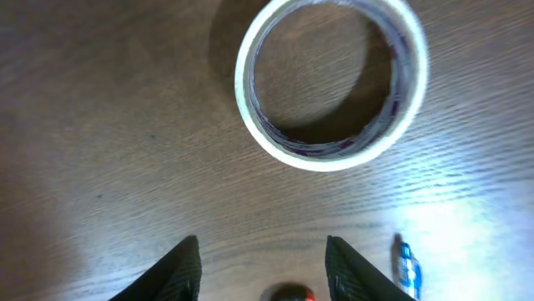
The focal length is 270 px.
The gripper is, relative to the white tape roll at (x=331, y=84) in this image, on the left.
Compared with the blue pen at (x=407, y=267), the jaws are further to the left in the image.
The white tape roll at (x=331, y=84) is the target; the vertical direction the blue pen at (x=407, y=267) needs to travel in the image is up.
